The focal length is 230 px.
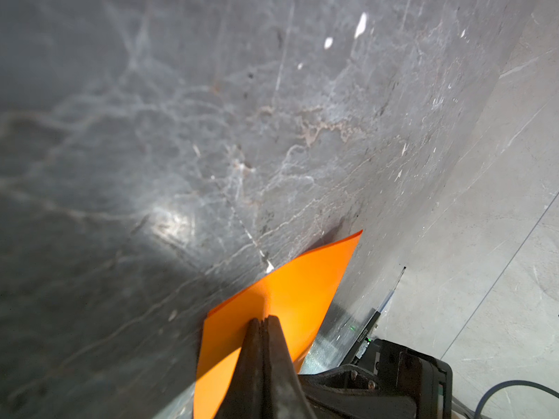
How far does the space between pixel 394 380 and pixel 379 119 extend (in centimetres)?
18.1

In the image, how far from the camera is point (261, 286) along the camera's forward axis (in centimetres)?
8.7

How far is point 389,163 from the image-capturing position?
0.149m

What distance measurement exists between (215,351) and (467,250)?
29.65 inches

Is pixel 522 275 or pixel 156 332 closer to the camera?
pixel 156 332

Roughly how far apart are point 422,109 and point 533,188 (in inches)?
23.49

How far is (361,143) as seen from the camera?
0.103 m

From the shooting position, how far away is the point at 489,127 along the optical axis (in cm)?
56.1

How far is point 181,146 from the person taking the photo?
4.2cm

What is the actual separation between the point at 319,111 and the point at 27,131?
0.208 ft

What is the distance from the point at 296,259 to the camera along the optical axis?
10.0 cm

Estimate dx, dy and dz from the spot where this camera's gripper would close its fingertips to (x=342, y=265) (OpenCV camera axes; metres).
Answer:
(0.043, -0.017, 0.043)

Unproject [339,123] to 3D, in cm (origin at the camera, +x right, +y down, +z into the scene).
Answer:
(2.0, -2.8, 8.1)

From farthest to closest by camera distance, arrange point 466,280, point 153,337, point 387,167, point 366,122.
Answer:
point 466,280, point 387,167, point 366,122, point 153,337

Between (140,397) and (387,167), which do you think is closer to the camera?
(140,397)

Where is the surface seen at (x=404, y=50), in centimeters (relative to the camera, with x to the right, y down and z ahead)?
(5.1, -6.1, 9.7)

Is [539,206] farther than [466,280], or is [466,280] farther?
[466,280]

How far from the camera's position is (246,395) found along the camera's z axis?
6.4cm

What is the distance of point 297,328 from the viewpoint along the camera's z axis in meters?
0.132

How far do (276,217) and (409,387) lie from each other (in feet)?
0.552

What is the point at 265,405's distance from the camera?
66 mm

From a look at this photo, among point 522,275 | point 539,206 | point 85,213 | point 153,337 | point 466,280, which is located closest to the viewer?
point 85,213

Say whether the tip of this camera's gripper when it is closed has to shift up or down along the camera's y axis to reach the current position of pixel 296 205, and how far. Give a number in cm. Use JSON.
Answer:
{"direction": "up", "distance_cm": 4.8}

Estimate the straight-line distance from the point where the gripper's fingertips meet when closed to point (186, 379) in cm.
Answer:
3.1

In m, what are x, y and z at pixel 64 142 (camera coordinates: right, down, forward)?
(-0.029, -0.008, 0.029)

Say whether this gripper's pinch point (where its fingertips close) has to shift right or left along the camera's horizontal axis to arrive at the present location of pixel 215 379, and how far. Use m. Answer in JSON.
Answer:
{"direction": "left", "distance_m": 0.017}
